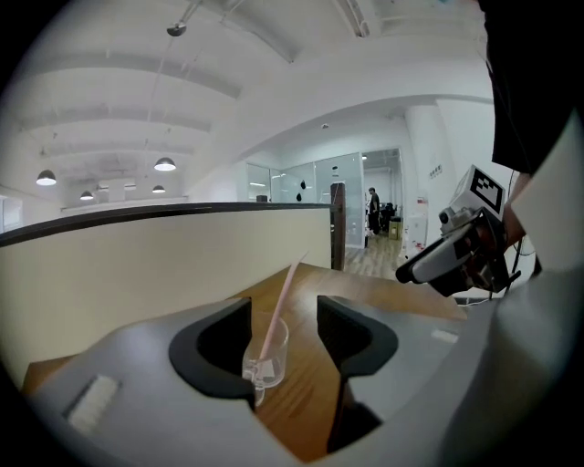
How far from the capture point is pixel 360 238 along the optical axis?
3216 millimetres

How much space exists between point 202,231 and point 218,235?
0.049 metres

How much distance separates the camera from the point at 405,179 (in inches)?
92.61

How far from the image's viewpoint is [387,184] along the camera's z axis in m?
3.847

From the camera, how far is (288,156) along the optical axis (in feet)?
13.269

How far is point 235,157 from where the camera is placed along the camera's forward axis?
2592mm

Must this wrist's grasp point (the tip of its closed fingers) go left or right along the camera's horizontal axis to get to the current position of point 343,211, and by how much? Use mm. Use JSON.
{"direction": "right", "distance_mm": 634}

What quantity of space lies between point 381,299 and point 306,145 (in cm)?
429.1

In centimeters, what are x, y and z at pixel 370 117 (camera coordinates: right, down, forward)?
(195.0, -279.2, 250.6)

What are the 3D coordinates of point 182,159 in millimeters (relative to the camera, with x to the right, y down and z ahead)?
(-3860, -2591, 3854)

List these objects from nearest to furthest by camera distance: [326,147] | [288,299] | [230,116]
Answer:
[288,299] → [230,116] → [326,147]

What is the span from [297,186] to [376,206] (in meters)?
2.628

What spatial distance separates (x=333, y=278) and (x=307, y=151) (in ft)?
13.362

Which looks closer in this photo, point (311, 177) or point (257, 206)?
point (257, 206)

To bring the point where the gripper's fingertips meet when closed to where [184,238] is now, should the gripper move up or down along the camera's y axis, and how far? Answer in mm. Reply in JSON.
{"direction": "up", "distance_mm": 36}

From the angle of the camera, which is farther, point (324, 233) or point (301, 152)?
point (301, 152)

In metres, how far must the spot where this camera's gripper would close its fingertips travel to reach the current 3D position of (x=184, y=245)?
0.323

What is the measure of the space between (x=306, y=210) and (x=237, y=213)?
424mm

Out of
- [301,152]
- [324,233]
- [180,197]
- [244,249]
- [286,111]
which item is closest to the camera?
[244,249]

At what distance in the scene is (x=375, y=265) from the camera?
7.047 ft

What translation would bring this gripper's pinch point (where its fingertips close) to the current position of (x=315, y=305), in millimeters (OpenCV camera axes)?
(58, 140, 223)

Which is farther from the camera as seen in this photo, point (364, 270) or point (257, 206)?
point (364, 270)

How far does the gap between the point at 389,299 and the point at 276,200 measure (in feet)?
14.095

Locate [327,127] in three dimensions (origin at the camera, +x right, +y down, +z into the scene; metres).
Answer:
(0.935, -2.631, 2.930)

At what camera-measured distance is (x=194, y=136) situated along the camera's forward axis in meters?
3.088

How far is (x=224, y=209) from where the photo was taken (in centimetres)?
38.3

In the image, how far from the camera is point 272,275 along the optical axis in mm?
524
